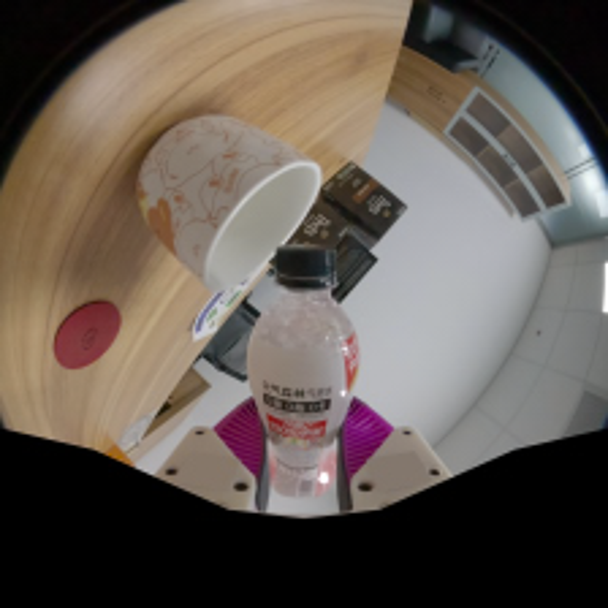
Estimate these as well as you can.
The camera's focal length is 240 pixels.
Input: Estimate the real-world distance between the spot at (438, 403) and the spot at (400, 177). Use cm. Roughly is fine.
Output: About 190 cm.
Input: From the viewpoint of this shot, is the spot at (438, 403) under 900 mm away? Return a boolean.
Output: False
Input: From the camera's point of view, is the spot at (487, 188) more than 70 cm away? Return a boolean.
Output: True
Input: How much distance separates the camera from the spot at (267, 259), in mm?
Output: About 166 mm.
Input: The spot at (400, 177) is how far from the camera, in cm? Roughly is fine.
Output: About 160 cm.
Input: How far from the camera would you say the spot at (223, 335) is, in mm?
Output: About 1132 mm.
